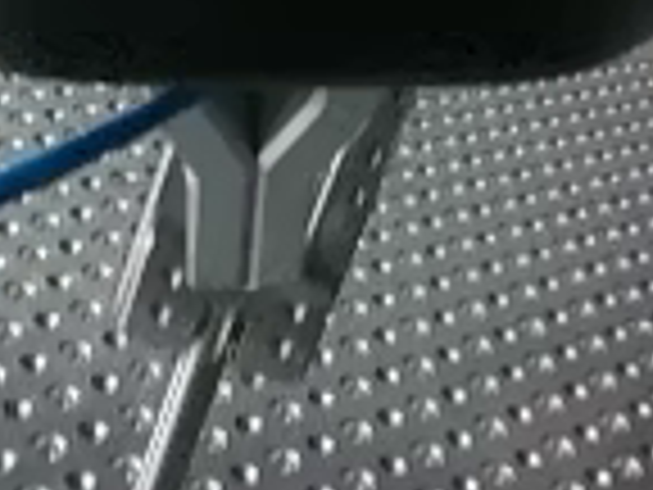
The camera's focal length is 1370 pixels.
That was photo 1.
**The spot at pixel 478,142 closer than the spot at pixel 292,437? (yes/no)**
No.

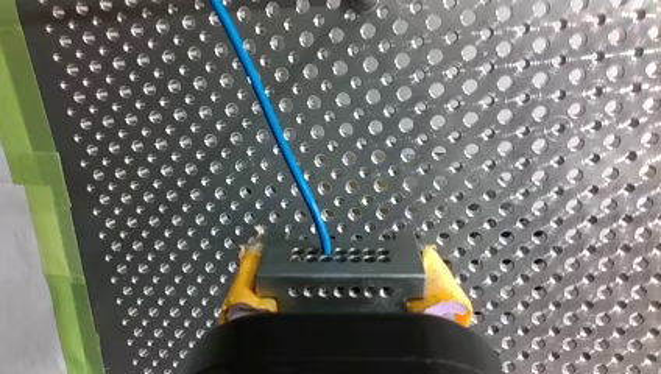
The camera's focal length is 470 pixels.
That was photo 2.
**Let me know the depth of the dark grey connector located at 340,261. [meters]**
Approximately 0.118 m.

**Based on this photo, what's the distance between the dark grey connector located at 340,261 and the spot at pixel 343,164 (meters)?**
Approximately 0.208 m.

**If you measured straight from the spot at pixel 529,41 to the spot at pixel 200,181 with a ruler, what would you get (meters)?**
Approximately 0.239 m.

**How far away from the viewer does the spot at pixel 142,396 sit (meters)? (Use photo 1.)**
Approximately 0.364 m.

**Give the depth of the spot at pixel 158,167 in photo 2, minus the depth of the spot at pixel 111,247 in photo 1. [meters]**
-0.064 m.

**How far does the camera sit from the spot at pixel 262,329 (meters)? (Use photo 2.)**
Approximately 0.083 m.

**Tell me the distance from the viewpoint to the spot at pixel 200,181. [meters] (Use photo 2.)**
Approximately 0.350 m.

